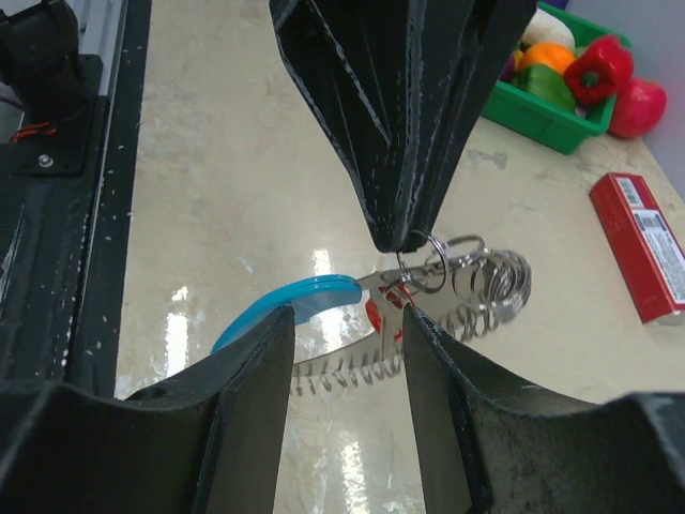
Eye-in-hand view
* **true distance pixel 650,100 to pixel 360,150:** 61.5 centimeters
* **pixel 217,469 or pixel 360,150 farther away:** pixel 360,150
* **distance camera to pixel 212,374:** 8.5 centimeters
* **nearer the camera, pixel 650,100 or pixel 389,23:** pixel 389,23
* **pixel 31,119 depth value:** 47.4 centimeters
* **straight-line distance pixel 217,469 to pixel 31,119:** 56.8 centimeters
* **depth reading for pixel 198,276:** 42.6 centimeters
